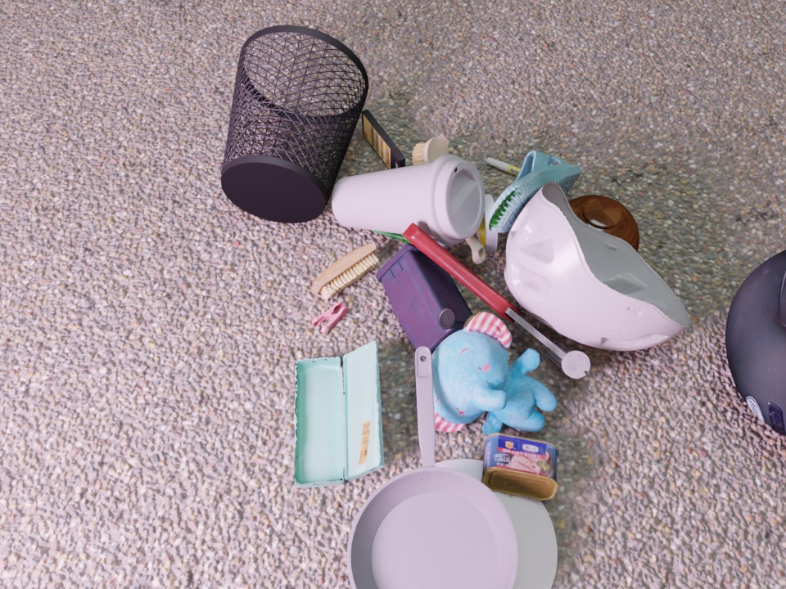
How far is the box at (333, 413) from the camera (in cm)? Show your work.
Edges: (333, 357), (339, 484)
True span parallel to the image plane ≈ 17.2 cm
Span in pixels = √((339 - 333)² + (484 - 357)²) = 127 px
Focal length ≈ 750 px
Depth = focal length × true span / span in pixels = 750 × 17.2 / 127 = 101.6 cm
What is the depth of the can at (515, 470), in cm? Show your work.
Edges: (483, 466), (556, 466)
True span parallel to the image plane ≈ 9.5 cm
Span in pixels = 556 - 483 = 73 px
Depth = focal length × true span / span in pixels = 750 × 9.5 / 73 = 97.6 cm
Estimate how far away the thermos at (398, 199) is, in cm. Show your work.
Edges: (334, 186), (484, 212)
True span parallel to the image plane ≈ 23.2 cm
Span in pixels = √((484 - 334)² + (212 - 186)²) = 152 px
Depth = focal length × true span / span in pixels = 750 × 23.2 / 152 = 114.5 cm
